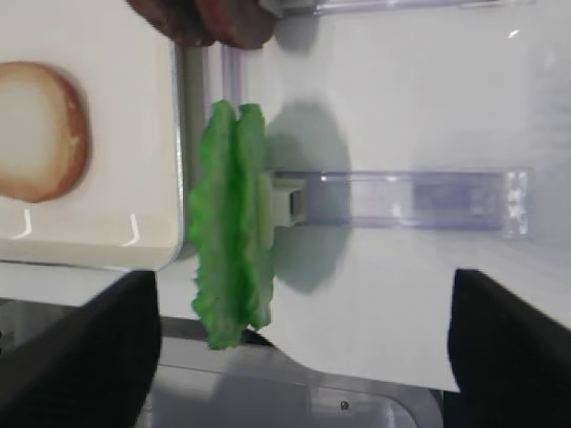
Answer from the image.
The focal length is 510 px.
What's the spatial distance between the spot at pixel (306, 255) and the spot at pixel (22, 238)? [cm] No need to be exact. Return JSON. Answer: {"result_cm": 21}
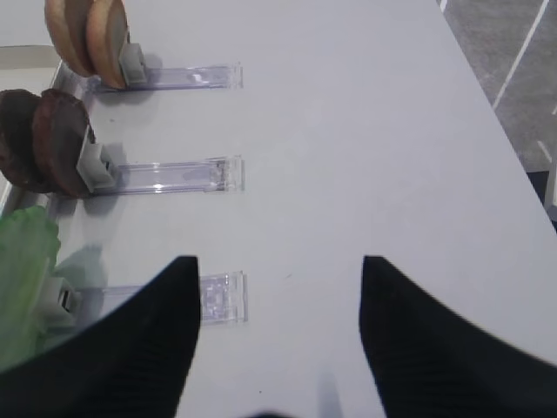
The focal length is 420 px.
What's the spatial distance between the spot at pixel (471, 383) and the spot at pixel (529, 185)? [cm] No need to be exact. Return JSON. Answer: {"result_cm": 40}
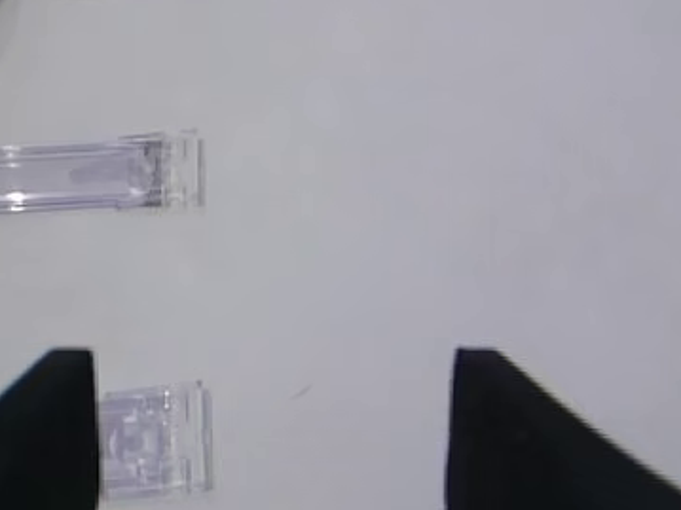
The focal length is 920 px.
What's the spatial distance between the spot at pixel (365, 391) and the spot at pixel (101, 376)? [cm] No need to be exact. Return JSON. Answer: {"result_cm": 10}
